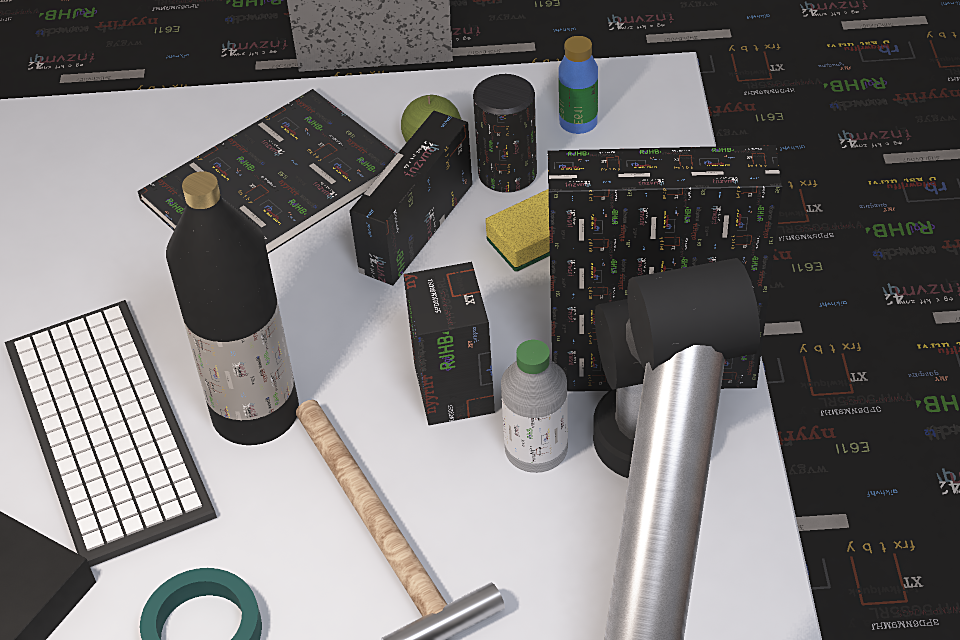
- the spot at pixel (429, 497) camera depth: 1.5 m
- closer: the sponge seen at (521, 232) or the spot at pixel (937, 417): the sponge seen at (521, 232)
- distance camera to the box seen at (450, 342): 1.5 m
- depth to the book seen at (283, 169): 1.8 m
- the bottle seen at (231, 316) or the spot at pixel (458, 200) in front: the bottle seen at (231, 316)
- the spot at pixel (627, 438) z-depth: 1.5 m
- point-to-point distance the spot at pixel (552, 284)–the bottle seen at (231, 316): 0.3 m
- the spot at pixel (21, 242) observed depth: 1.8 m
